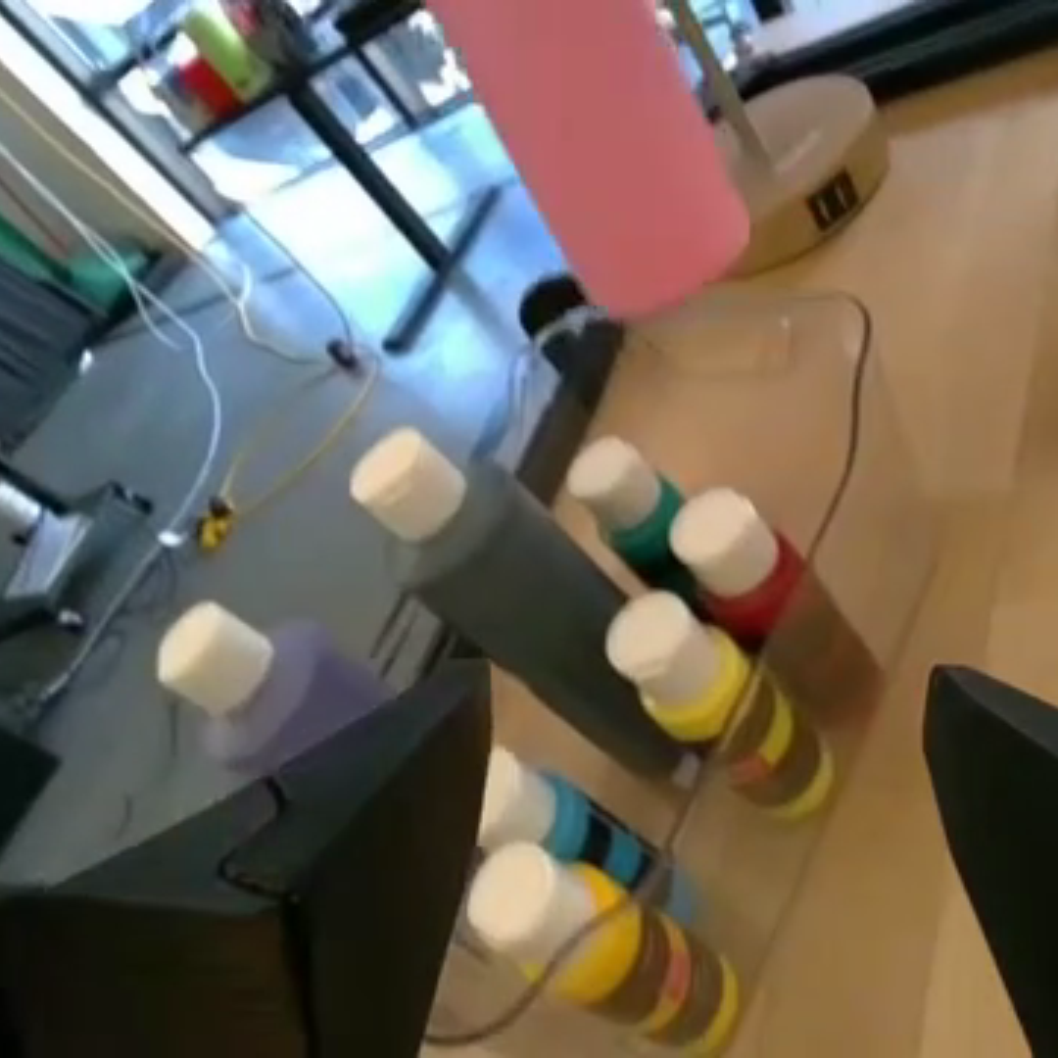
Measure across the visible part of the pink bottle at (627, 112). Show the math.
True size ~ 5.3 cm
Edge pixels: (520, 169), (686, 81)
Apparent size = sqrt((686 - 520)**2 + (169 - 81)**2) = 188 px
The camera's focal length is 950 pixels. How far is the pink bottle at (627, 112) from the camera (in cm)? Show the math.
Depth = focal length * true size / apparent size = 950 * 5.3 / 188 = 26.8 cm
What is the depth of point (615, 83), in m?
0.254
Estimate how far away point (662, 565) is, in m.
0.340
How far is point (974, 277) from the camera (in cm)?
44.4
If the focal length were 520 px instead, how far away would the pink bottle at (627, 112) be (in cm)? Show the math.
Depth = focal length * true size / apparent size = 520 * 5.3 / 188 = 14.7 cm
